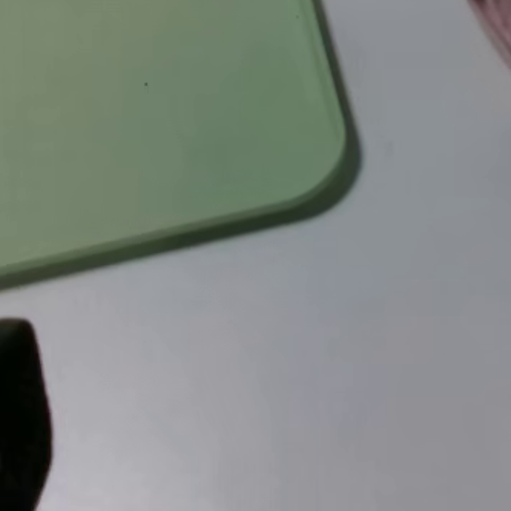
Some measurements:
### How far is the green tray located at <82, 5> laterally from where the fingertips are in cm?
15.8 cm left

### After going 20 cm forward, am I still short of the green tray located at <82, 5>? True or false?
true

